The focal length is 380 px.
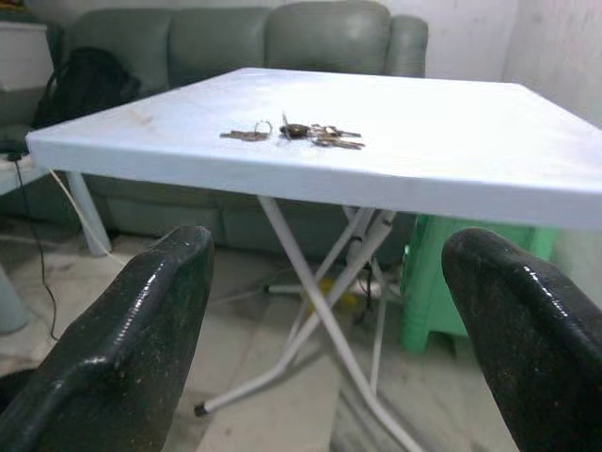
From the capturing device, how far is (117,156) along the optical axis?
0.47 metres

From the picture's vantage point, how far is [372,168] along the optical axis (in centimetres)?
40.1

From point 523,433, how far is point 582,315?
27 mm

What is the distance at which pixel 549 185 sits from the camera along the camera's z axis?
35.8 cm

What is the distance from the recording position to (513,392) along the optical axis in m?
0.07

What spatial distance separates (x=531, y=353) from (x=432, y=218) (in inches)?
35.82

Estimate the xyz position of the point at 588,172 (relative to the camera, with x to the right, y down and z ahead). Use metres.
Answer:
(0.294, -0.046, 0.384)

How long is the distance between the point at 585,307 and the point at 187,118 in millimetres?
594

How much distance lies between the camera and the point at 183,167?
44.9 cm

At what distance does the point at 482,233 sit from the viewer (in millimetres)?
92

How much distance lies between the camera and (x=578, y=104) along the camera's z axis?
959mm

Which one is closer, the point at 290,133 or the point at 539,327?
the point at 539,327

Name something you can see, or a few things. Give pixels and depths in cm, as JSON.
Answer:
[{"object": "keys", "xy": [293, 134], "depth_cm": 49.7}]

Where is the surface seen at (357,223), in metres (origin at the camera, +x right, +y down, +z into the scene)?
(0.143, 0.012, 0.931)

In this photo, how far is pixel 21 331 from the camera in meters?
1.17

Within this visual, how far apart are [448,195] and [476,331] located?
0.32m

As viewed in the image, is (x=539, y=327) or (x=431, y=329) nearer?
(x=539, y=327)
